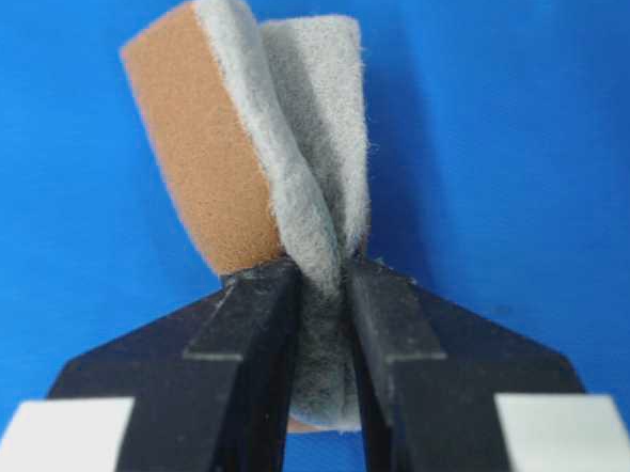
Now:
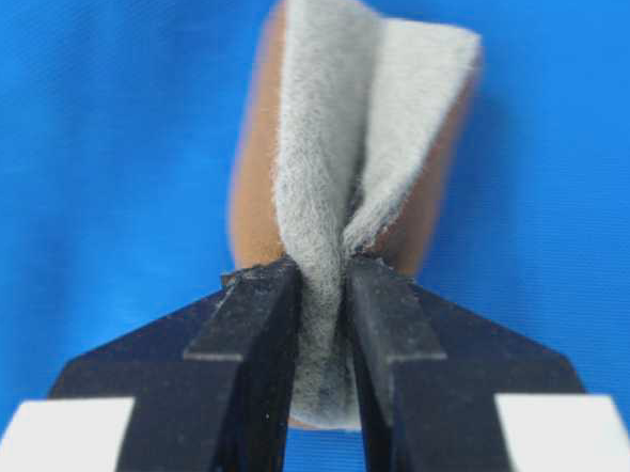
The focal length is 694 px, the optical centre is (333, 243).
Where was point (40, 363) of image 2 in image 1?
out of view
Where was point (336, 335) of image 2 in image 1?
moved
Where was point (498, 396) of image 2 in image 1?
on the gripper
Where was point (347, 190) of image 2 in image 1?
moved
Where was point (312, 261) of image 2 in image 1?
moved
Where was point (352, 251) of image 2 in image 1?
moved
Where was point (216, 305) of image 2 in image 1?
on the gripper
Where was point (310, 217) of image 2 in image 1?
moved
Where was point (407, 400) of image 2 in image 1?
on the gripper
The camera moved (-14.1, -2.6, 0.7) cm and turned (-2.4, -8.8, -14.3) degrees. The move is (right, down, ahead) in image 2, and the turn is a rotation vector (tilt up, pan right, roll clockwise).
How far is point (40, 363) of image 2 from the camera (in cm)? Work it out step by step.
In image 1: out of view, so can't triangulate
Estimated depth ~ 18.5 cm
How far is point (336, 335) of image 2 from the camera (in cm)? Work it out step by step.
In image 1: it moved, so can't triangulate
Estimated depth ~ 15.7 cm
